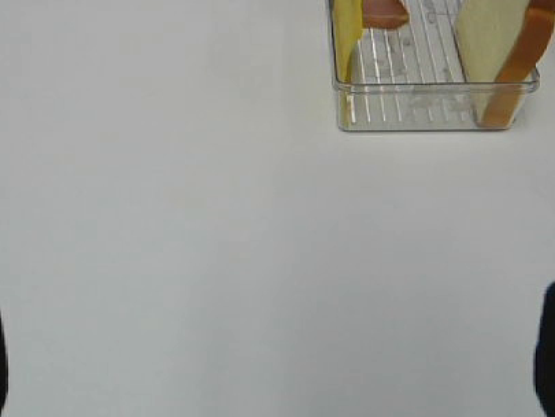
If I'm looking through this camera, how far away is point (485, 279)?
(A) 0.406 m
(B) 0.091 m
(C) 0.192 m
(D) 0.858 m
(A) 0.406 m
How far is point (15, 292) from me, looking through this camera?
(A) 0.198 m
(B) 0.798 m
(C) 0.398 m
(C) 0.398 m
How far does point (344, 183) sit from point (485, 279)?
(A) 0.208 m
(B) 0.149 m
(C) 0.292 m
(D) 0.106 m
(D) 0.106 m
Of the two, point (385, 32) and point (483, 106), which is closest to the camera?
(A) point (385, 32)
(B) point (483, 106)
(B) point (483, 106)
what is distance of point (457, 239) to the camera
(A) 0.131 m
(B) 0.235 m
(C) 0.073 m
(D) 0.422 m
(D) 0.422 m
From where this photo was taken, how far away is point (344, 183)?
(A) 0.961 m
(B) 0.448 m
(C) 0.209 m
(B) 0.448 m
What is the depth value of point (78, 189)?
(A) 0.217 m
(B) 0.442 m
(B) 0.442 m
